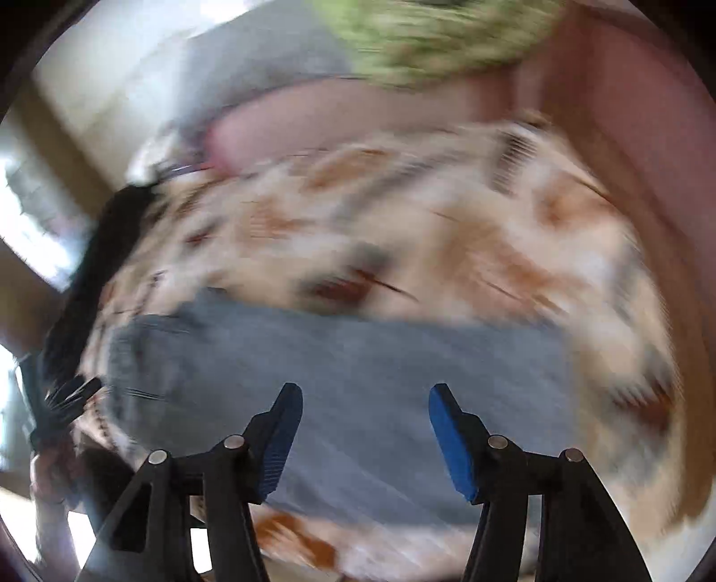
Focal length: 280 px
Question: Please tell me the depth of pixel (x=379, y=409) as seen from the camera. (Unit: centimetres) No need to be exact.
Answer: 22 centimetres.

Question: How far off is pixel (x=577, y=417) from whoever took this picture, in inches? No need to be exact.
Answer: 7 inches.

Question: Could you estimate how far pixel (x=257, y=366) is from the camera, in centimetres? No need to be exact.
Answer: 27 centimetres.

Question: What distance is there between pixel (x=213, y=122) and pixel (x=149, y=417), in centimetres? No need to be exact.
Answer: 68 centimetres.

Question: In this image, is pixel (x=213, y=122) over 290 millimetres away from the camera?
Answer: Yes.

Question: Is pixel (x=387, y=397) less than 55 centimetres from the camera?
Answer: Yes.

